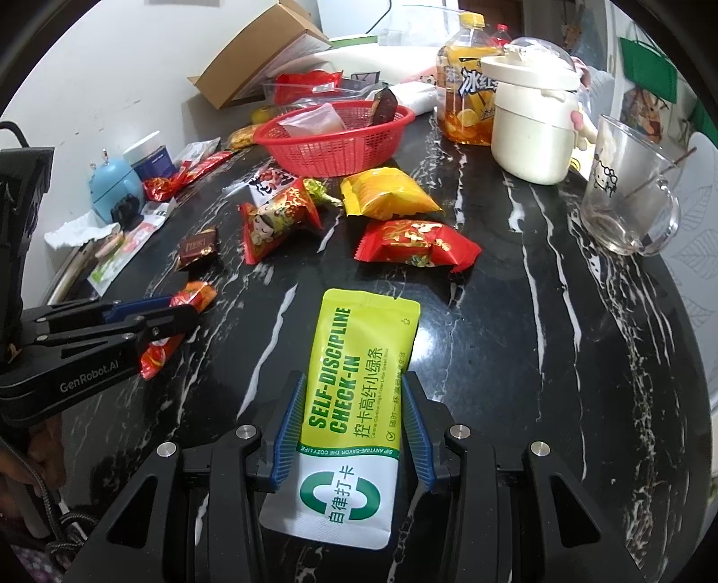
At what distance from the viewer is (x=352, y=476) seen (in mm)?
96

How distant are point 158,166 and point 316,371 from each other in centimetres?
45.4

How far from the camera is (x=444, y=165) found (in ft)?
0.88

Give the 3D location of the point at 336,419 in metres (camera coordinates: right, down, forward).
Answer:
(-0.007, 0.048, 0.110)

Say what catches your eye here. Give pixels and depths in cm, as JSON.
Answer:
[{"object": "sachet", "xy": [196, 296], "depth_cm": 17.0}, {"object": "yellow-green drink-mix pouch", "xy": [355, 395], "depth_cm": 11.6}]

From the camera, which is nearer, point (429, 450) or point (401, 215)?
point (429, 450)

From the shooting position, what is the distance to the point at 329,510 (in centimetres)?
8.7

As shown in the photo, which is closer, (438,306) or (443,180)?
(438,306)

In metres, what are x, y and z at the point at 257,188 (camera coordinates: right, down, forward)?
(-0.085, -0.104, 0.218)

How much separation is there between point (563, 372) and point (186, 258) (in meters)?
0.28

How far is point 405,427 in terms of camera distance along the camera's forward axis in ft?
0.34

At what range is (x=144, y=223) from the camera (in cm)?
28.7

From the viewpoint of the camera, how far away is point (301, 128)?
0.897ft

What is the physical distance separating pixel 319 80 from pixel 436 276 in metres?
0.51

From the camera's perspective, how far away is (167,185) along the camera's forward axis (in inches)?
12.40

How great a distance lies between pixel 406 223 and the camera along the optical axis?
172mm

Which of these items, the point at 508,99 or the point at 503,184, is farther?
the point at 503,184

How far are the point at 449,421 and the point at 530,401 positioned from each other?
0.06m
